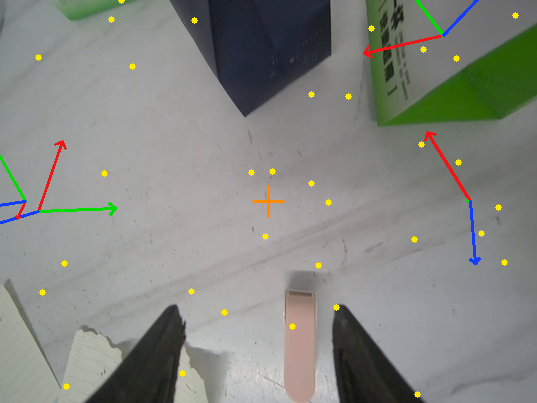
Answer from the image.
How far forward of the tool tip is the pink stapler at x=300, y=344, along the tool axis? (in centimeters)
5.9
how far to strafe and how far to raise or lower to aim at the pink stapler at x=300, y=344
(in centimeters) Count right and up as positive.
[3.3, -10.9]
